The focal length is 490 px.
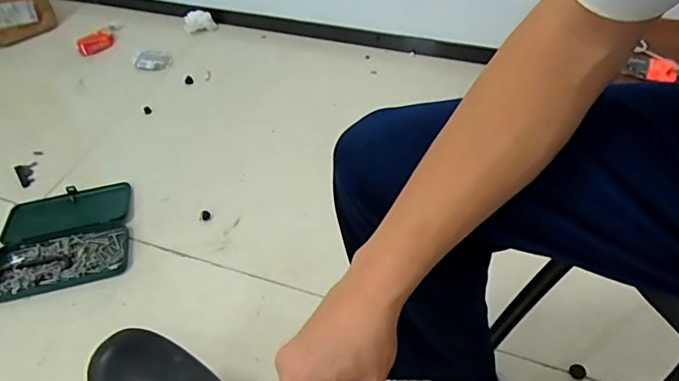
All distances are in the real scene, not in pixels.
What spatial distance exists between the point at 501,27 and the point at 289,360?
1.14m

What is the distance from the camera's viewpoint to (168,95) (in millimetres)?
1221

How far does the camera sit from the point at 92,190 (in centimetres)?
102.1

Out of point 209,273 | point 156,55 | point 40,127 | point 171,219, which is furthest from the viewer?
point 156,55

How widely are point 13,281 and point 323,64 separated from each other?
854 millimetres

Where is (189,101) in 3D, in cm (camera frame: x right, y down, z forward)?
(-38.0, -22.5, 122.5)

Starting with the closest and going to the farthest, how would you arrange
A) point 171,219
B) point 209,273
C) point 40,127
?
1. point 209,273
2. point 171,219
3. point 40,127

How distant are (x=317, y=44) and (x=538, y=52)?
1.09m

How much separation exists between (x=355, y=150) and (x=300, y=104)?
84.4 centimetres

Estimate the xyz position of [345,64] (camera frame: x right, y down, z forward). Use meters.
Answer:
(0.016, -0.339, 1.303)

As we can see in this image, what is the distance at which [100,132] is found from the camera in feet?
3.69

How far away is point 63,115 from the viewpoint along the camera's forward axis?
1.15m

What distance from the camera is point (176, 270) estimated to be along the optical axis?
0.90 meters

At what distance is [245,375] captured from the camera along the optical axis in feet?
2.57

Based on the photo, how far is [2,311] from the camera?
0.85m

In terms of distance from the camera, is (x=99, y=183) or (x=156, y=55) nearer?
(x=99, y=183)

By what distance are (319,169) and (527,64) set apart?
2.670ft

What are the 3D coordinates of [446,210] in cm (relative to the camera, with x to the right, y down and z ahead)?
(7.2, 1.4, 32.9)

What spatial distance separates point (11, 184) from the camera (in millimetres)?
1046

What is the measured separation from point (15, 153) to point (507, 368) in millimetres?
1092

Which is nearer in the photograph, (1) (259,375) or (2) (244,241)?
(1) (259,375)

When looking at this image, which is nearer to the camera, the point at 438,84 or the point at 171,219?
the point at 171,219

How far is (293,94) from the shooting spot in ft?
4.09
